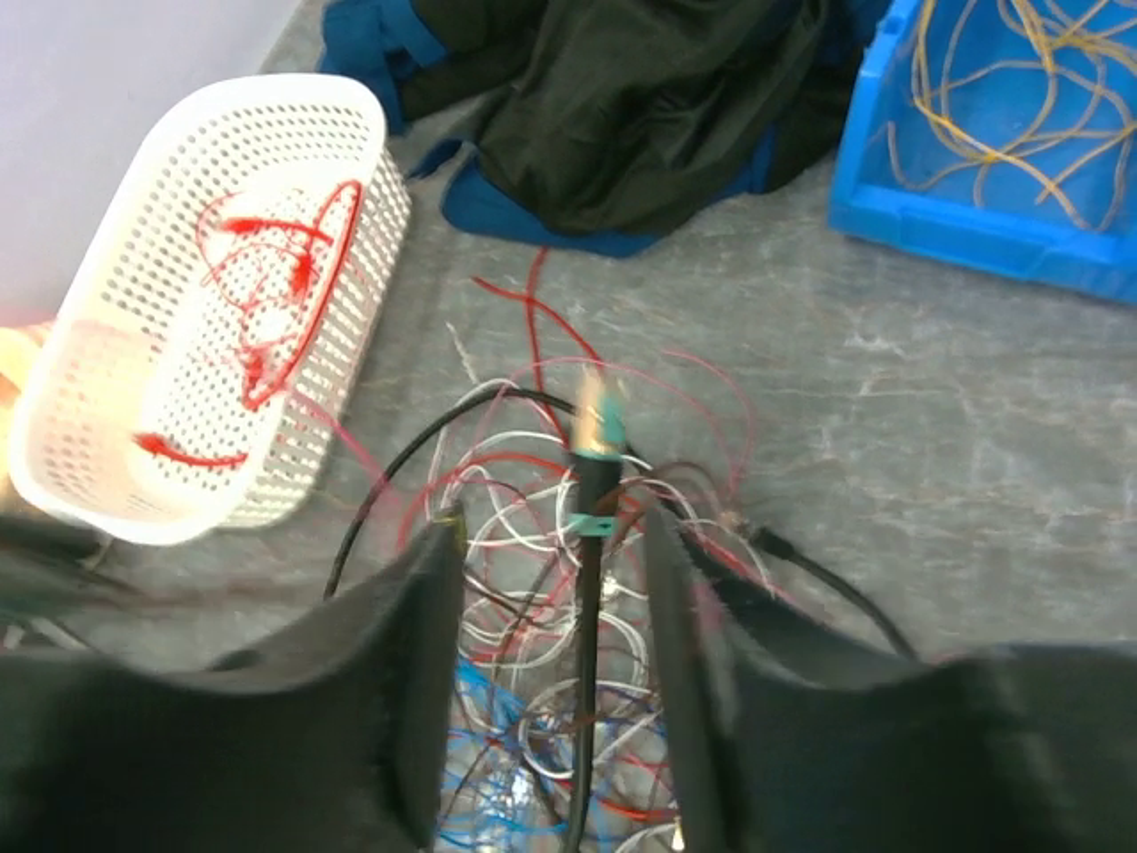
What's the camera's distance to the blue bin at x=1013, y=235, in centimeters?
35.3cm
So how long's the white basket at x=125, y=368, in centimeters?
35.9cm
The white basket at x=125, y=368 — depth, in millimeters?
565mm
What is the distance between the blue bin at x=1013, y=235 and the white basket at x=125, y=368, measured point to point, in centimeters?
63.0cm
